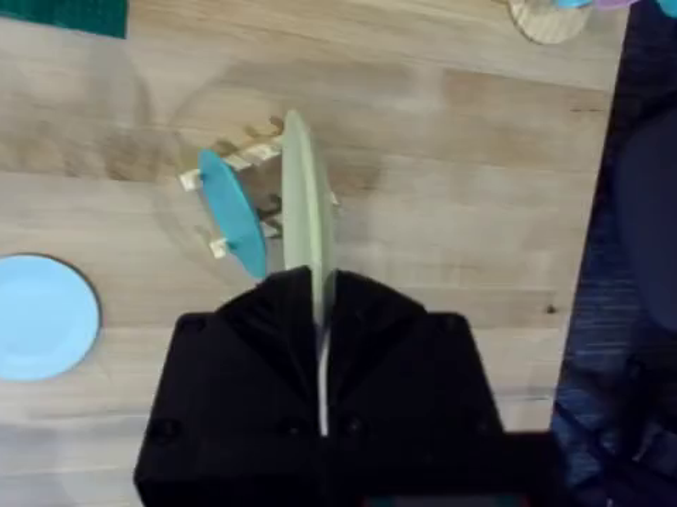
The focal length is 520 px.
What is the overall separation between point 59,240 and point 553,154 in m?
0.503

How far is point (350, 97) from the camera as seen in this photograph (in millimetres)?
489

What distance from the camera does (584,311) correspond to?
1.751 metres

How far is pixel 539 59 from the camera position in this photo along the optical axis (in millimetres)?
540

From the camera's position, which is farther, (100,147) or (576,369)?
(576,369)

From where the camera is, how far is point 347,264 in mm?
524

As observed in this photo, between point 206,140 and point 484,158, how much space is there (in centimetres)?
28.5

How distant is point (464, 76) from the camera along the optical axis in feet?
1.702

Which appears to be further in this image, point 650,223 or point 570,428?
point 570,428

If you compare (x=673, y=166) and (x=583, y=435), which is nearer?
(x=673, y=166)

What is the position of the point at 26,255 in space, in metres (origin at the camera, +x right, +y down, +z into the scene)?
(-0.268, 0.002, 0.431)

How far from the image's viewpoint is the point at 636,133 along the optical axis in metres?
1.065

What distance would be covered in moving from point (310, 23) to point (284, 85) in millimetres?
60

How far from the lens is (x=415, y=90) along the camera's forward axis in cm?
50.7

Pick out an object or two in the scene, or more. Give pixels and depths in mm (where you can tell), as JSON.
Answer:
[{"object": "light blue plate", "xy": [26, 316], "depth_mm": 438}, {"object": "teal plate", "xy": [232, 211]}, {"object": "cream plate", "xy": [309, 211]}, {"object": "pale plank table", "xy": [452, 183], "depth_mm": 540}]

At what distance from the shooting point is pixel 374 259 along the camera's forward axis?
1.745 feet

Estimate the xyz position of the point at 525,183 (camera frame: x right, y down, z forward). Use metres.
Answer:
(0.202, -0.076, 0.567)

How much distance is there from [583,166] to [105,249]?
0.507 meters
